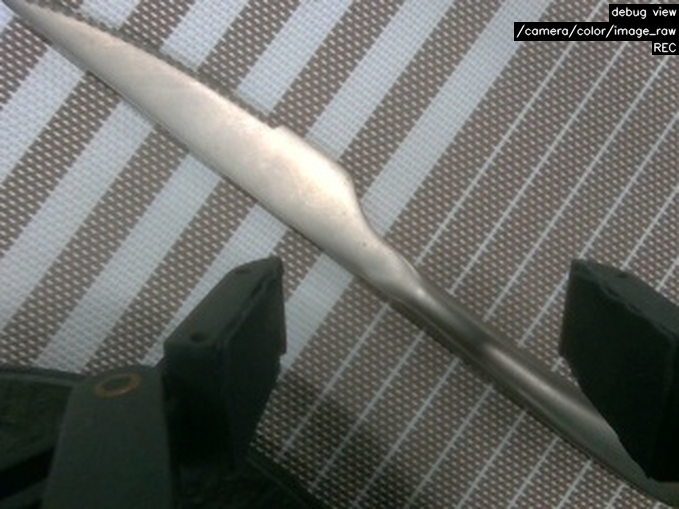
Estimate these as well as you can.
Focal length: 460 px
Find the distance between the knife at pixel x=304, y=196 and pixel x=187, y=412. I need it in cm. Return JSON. {"estimate_cm": 7}
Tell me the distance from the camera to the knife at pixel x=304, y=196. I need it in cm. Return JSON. {"estimate_cm": 13}
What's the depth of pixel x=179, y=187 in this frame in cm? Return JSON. {"estimate_cm": 13}
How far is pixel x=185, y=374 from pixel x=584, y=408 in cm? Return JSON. {"estimate_cm": 11}
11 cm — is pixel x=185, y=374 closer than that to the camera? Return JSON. {"estimate": true}
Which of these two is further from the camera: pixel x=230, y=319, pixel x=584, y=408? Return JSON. {"estimate": "pixel x=584, y=408"}
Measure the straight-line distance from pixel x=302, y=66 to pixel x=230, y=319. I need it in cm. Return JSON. {"estimate_cm": 9}
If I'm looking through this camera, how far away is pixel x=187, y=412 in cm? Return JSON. {"estimate_cm": 7}
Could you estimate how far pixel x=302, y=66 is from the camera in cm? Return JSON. {"estimate_cm": 13}
